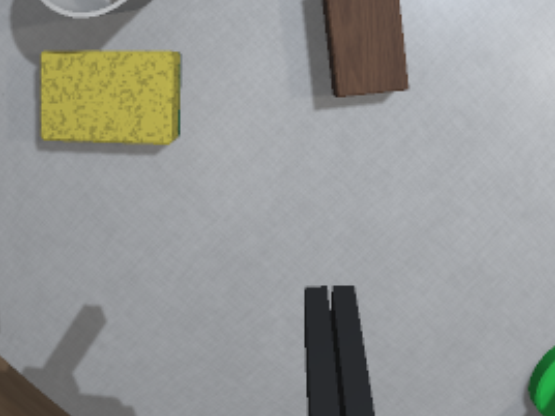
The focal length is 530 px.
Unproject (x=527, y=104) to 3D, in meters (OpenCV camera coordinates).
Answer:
(0.202, -0.080, 0.385)

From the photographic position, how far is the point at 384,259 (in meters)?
0.418

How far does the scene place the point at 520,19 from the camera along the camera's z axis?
36.6 cm

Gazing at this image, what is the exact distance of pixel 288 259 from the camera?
1.370 ft

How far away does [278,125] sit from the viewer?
389mm

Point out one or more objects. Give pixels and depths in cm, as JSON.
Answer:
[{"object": "block", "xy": [365, 36], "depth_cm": 33.9}, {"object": "sponge", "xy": [110, 96], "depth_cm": 34.7}]

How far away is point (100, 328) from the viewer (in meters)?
0.435

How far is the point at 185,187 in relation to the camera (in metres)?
0.401

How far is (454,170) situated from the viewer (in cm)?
39.9

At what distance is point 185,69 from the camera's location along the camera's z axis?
1.236 ft
